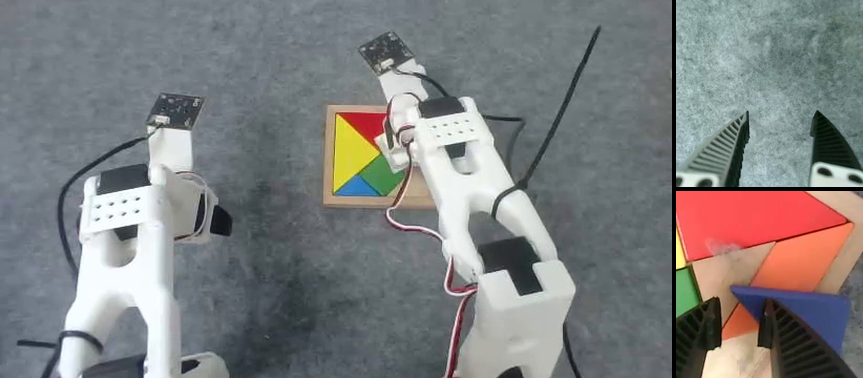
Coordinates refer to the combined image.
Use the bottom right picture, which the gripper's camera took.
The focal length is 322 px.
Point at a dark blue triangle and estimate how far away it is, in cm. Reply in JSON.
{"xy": [811, 308], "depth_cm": 13.5}
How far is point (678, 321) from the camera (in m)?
0.109
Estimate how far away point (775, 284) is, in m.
0.137
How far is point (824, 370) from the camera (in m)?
0.090
